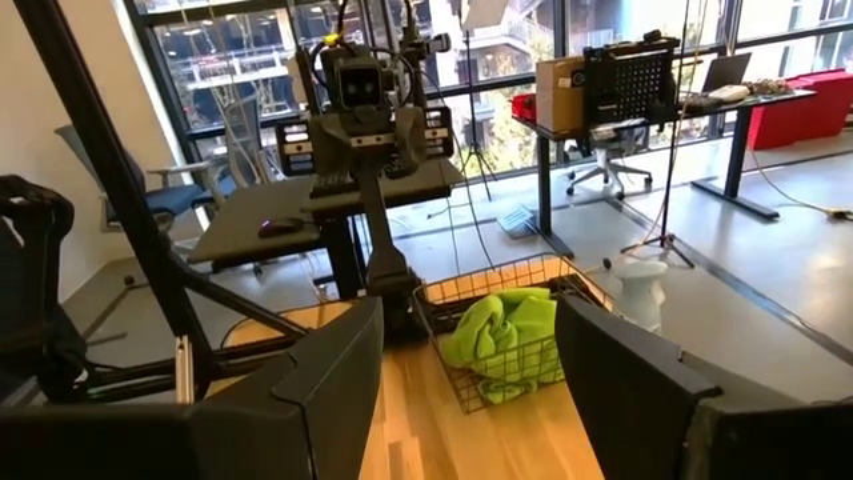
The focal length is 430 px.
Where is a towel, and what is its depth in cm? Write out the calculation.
Location: (496, 346)
Edges: (486, 296), (521, 392)
Span in pixels = √((521 - 486)² + (392 - 296)²) = 102 px
Actual span ≈ 15.6 cm
Distance = focal length × actual span / span in pixels = 430 × 15.6 / 102 = 65.8 cm
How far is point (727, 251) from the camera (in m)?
2.529
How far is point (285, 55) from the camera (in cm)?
341.3
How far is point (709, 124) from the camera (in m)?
3.905
